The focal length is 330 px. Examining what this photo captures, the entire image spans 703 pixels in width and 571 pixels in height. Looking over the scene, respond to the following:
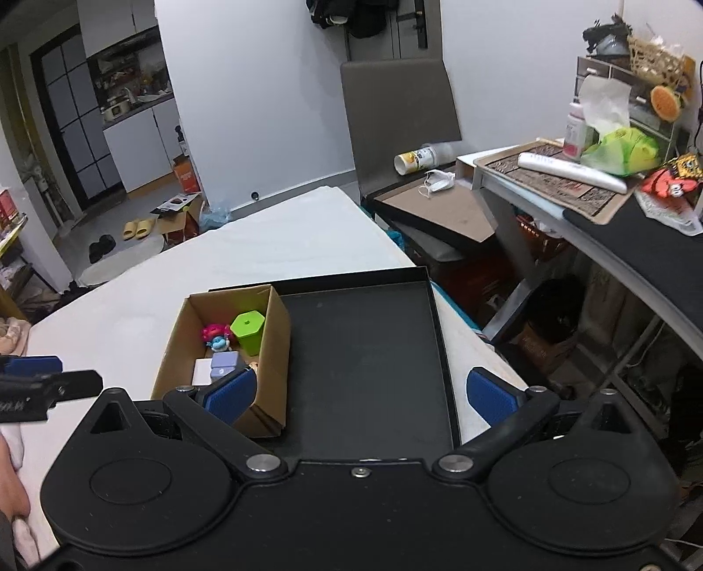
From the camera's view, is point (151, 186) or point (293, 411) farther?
point (151, 186)

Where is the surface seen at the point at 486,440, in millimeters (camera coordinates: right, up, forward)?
(28, -33, 63)

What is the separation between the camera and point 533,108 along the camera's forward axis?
657 millimetres

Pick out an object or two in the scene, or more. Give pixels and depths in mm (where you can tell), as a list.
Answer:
- grey chair (396,110): 844 mm
- lilac cube (225,366)
- black tray (365,352): 461 mm
- green hexagonal block (248,330): 439 mm
- white adapter (203,371): 422 mm
- paper cup (411,161): 854 mm

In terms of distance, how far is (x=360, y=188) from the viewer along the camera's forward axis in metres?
0.895

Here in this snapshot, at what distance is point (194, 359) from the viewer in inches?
17.20

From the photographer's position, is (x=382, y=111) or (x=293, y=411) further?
(x=382, y=111)

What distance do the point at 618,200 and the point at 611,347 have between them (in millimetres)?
383

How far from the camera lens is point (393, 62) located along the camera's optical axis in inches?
30.73

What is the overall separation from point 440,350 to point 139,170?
2733mm

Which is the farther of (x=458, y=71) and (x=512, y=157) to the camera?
(x=458, y=71)

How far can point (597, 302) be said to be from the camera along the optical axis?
54.0cm

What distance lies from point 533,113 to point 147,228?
2.033 metres

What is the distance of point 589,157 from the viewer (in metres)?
0.339

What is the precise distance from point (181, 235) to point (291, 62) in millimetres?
1028

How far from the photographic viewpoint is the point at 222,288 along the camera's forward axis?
0.556 m

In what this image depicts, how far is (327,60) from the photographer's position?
1.323 m

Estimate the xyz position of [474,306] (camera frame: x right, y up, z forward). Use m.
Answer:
(0.298, -0.039, 0.816)
